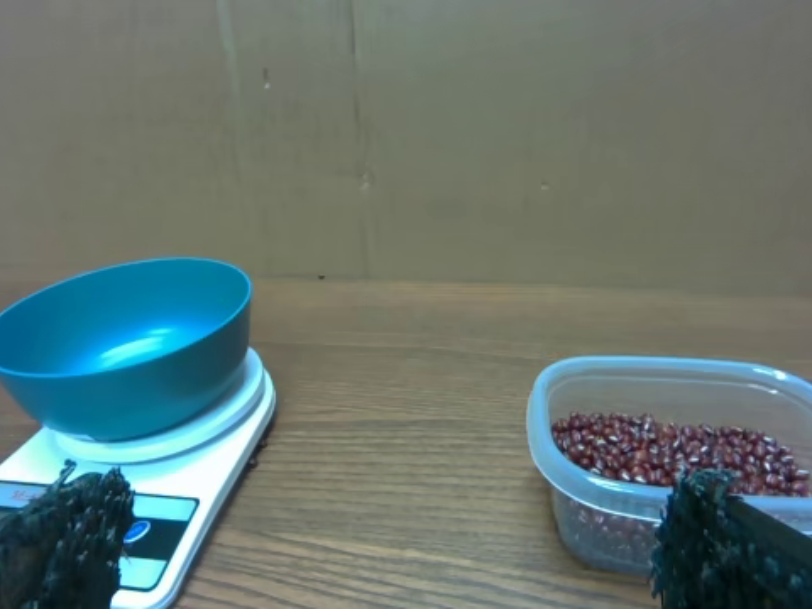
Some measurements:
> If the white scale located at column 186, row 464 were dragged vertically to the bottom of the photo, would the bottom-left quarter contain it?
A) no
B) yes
B) yes
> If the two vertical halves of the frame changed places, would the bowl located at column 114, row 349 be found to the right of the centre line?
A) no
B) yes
B) yes
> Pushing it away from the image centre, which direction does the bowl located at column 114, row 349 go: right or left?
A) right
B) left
B) left
